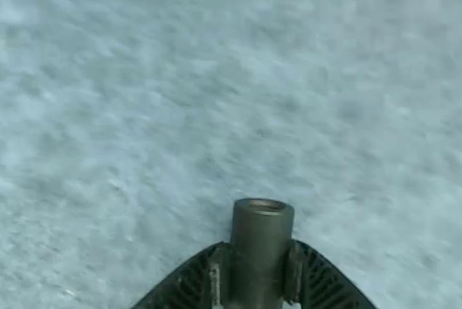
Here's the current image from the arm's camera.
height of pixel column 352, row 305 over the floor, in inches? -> It's 1.5 inches up.
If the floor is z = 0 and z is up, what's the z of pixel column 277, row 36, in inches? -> It's 0.0 inches up.
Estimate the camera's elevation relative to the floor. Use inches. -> The camera is at 4.8 inches.
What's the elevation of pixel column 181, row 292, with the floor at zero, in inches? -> Its height is 1.5 inches.
